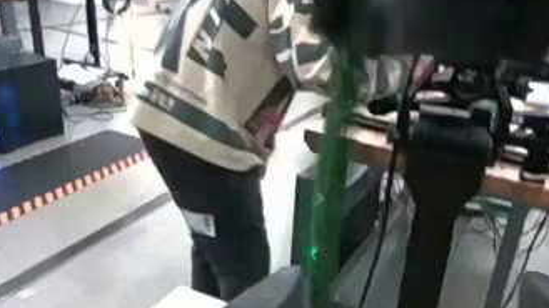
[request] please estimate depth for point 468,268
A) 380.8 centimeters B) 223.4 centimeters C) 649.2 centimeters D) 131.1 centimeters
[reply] B) 223.4 centimeters
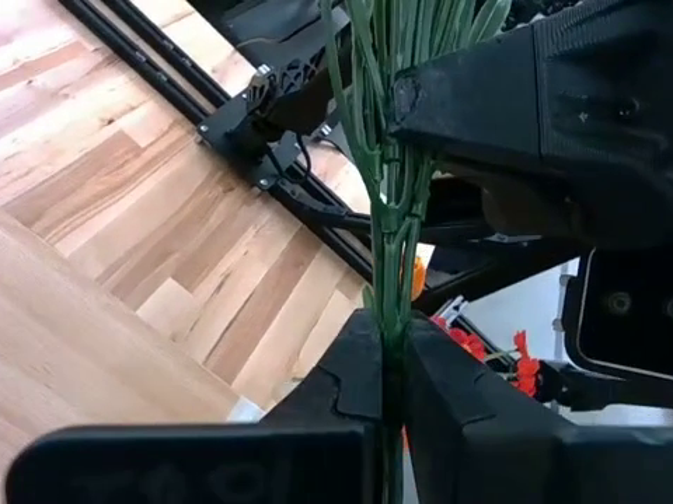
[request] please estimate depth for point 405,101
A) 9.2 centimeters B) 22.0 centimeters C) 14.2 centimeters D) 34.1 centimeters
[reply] A) 9.2 centimeters
